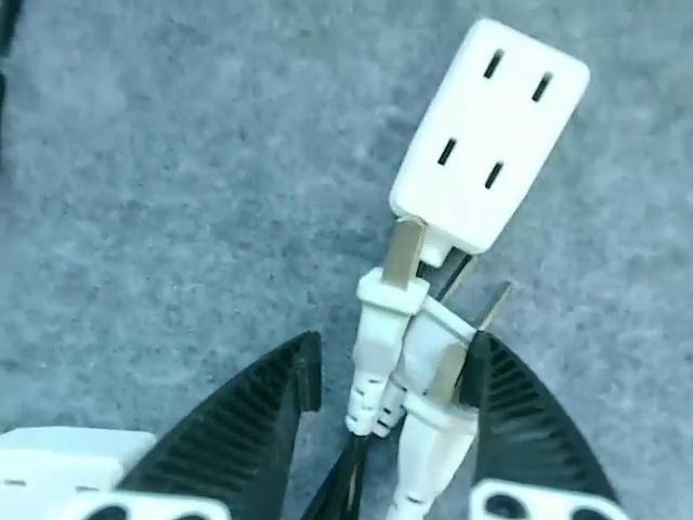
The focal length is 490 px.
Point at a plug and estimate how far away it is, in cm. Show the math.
Location: (511, 91)
Edges: (422, 260), (537, 40)
Apparent size = √((537 - 422)² + (260 - 40)²) = 248 px
True size ≈ 5.6 cm
Depth = focal length × true size / apparent size = 490 × 5.6 / 248 = 11.1 cm
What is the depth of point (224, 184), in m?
0.139
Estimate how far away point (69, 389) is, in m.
0.148
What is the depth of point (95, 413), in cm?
14.7
